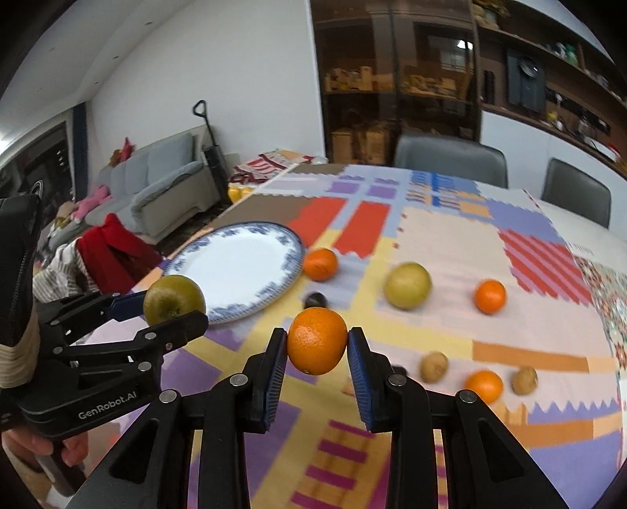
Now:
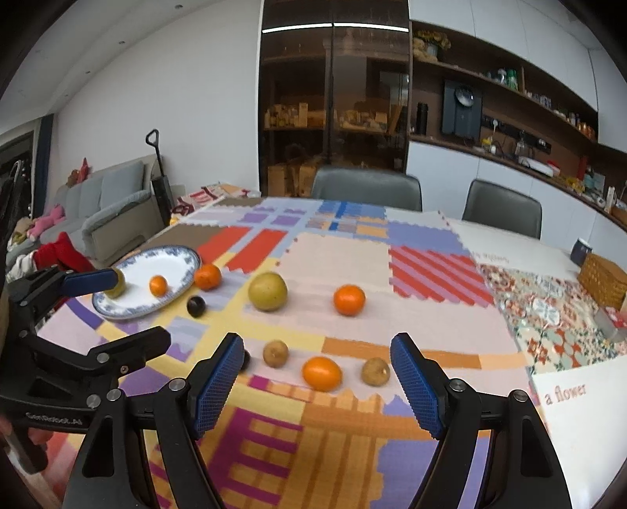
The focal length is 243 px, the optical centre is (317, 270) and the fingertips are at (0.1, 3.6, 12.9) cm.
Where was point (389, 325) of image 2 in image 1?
[524, 325]
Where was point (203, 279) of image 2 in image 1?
[318, 269]
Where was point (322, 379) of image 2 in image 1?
[491, 395]
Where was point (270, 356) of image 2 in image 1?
[434, 373]
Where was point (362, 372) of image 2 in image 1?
[514, 381]
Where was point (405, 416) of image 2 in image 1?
[548, 423]
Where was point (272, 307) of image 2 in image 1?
[412, 305]
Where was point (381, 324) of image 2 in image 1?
[517, 324]
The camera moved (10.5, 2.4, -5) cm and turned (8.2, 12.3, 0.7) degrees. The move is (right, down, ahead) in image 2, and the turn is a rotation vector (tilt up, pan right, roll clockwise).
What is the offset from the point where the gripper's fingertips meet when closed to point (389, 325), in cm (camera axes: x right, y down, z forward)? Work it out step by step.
In image 1: (524, 325)
Lens distortion: too large to triangulate
Estimated depth ≈ 28.5 cm
Right of the camera ≈ 8.9 cm
Down from the camera ≈ 6.9 cm
Offset = (right, down, depth) − fingertips = (8.9, 6.9, 28.5) − (0.1, 3.6, 12.9) = (8.8, 3.3, 15.6) cm
Between the fingers? no
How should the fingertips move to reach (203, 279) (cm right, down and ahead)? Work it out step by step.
In image 1: (318, 269)
Lens distortion: too large to triangulate
Estimated depth ≈ 31.5 cm
Right of the camera ≈ -16.1 cm
Down from the camera ≈ 1.4 cm
Offset = (right, down, depth) − fingertips = (-16.1, 1.4, 31.5) − (0.1, 3.6, 12.9) = (-16.2, -2.2, 18.6) cm
Between the fingers? no
